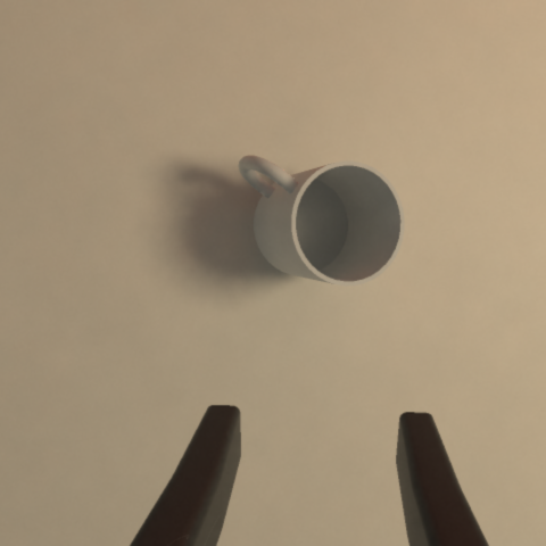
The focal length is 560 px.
The approach depth from the fingertips to the mug near <329, 220> is about 338 mm.
The arm's lateral step to align the jaws with the spot at <5, 334> is 226 mm to the left.
Taken left-right from the claw, the spot at <295, 319> is located 30 mm to the left.
Relative to my fingers, the spot at <391, 214> is on my right.
Along where the gripper points, the separation between its tips and the spot at <295, 319> is 308 mm.
Measured along the approach axis, the fingertips are short of the spot at <391, 214> by 276 mm.
